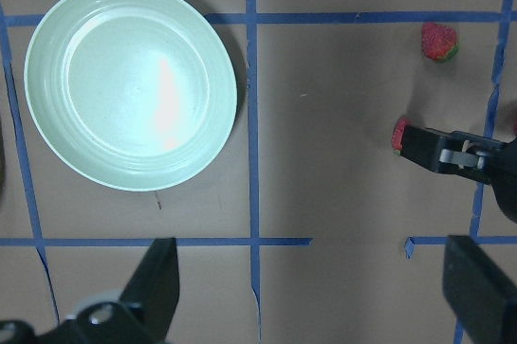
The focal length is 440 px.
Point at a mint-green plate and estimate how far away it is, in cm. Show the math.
Location: (130, 75)
Endpoints: (26, 85), (235, 85)
Apparent span = 235 - 26 = 209 px
Actual span ≈ 19.5 cm
Depth = focal length × actual span / apparent span = 440 × 19.5 / 209 = 41.1 cm
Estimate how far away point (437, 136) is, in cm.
33.2
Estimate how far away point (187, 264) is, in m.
0.494
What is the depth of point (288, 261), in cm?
49.2
